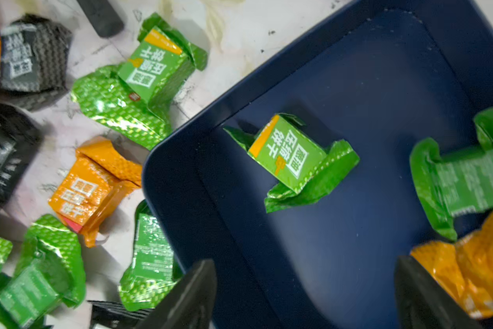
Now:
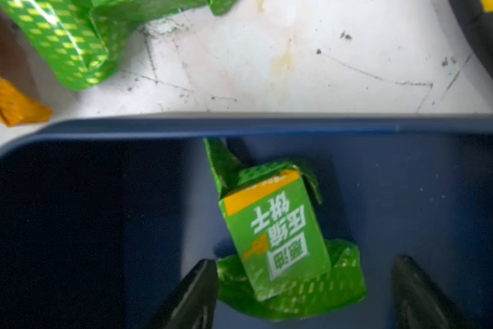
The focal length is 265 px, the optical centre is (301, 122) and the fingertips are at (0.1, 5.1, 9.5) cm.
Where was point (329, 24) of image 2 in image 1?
[259, 33]
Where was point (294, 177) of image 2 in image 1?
[276, 118]
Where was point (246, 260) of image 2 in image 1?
[278, 175]
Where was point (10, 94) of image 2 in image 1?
[134, 168]
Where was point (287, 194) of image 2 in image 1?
[278, 128]
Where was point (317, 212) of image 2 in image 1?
[302, 130]
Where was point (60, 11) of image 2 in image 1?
[135, 115]
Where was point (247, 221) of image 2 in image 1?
[267, 154]
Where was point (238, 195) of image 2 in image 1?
[254, 144]
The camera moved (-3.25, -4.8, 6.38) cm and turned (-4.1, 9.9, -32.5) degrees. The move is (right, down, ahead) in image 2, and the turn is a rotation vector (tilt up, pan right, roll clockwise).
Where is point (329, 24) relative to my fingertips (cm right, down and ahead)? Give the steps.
In image 1: (259, 33)
Lens distortion: small, but non-square pixels can throw off triangulation
Depth by eye ≈ 11.7 cm
Right of the camera ≈ 1.2 cm
Down from the camera ≈ -4.0 cm
From the fingertips = (right, down, depth) - fingertips = (1.2, -4.0, 11.7) - (0.1, 5.1, 9.5) = (1.1, -9.1, 2.2) cm
Would the fingertips close on that exact spot? no
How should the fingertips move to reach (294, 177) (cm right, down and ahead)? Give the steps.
In image 1: (276, 118)
Lens distortion: small
With the camera's turn undone = (276, 118) rotated by (4.1, -9.9, 32.5) degrees = (243, 73)
Disparity in y = 73 - 177 = -104 px
Pixels from centre = 73 - 122 = -49 px
Depth = (focal length * move down - pixels from centre * move ahead) / disparity = (265 * (-4.8) - (-49) * 6.38) / (-104) = (-1272 - (-312.62)) / (-104) = -959.38 / (-104) = 9.2 cm
Right of the camera = (x - centre x) * depth / focal length = (294 - 301) * 9.2 / 265 = -0.2 cm
Down from the camera = (y - centre y) * depth / focal length = (177 - 122) * 9.2 / 265 = 1.9 cm
From the fingertips = (right, down, depth) - fingertips = (-0.2, 1.9, 9.2) - (0.1, 5.1, 9.5) = (-0.3, -3.2, -0.3) cm
Would the fingertips close on that exact spot? no
